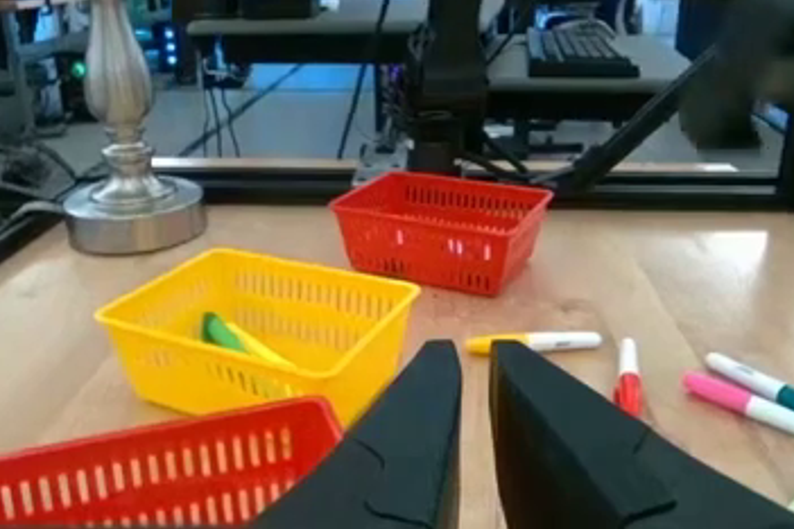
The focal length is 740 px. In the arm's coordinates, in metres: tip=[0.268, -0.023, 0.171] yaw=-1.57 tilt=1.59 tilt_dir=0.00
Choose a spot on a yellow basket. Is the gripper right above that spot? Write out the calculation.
Yellow basket: at (326, 313)
Going straight down, the gripper lands: below the image
Offset right in the image ~ -0.054 m
Offset up in the image ~ 0.325 m
Image right, in the arm's axes = (cos(yaw), sin(yaw)) = (cos(-1.57), sin(-1.57)) = (0.001, -1.000)
Image up, in the arm's axes = (-sin(yaw), cos(yaw)) = (1.000, 0.001)
Move = offset right * image right + offset up * image up = -0.054 * (0.001, -1.000) + 0.325 * (1.000, 0.001) = (0.325, 0.054) m
Target = tip + move = (0.268, -0.023) + (0.325, 0.054) = (0.593, 0.031) m
Distance to move = sqrt(0.325**2 + 0.054**2) = 0.329 m
Lined up (within 0.02 m)? 0.329 >= 0.02, so no
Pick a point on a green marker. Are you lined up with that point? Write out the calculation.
Green marker: at (729, 367)
Going straight down, the gripper lands: below the image
Offset right in the image ~ 0.189 m
Offset up in the image ~ 0.293 m
Image right, in the arm's axes = (cos(yaw), sin(yaw)) = (cos(-1.57), sin(-1.57)) = (0.001, -1.000)
Image up, in the arm's axes = (-sin(yaw), cos(yaw)) = (1.000, 0.001)
Move = offset right * image right + offset up * image up = 0.189 * (0.001, -1.000) + 0.293 * (1.000, 0.001) = (0.293, -0.189) m
Target = tip + move = (0.268, -0.023) + (0.293, -0.189) = (0.561, -0.212) m
Distance to move = sqrt(0.293**2 + (-0.189)**2) = 0.349 m
Lined up (within 0.02 m)? 0.349 >= 0.02, so no
